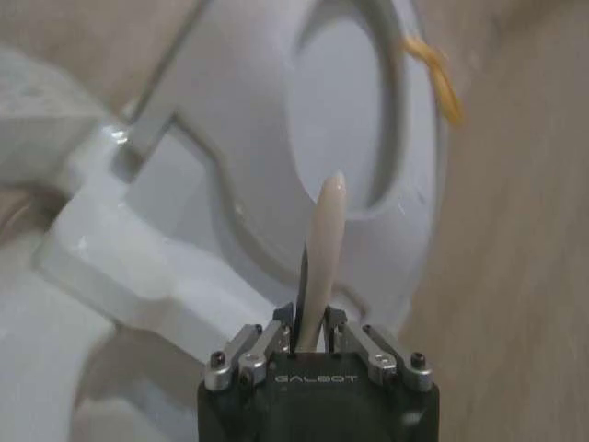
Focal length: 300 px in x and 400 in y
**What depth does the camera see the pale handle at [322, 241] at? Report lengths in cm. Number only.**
16.5

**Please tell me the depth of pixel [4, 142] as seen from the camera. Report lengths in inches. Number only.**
6.3

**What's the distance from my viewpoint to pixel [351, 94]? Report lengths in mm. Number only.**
475

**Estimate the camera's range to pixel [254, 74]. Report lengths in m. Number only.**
0.308

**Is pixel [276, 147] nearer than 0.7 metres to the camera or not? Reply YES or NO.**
YES

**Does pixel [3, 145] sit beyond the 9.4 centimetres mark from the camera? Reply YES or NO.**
YES

